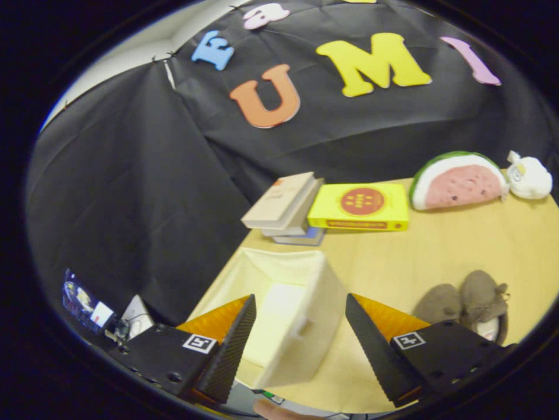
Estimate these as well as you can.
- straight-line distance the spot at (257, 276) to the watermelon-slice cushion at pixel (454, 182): 54.7 cm
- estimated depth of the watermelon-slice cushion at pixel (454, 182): 30.1 cm
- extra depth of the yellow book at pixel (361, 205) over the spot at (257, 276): 6.7 cm
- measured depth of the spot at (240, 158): 101.8 cm
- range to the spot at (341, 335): 25.5 cm
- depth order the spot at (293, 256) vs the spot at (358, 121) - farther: The spot at (358, 121)
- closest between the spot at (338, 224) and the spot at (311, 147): The spot at (338, 224)
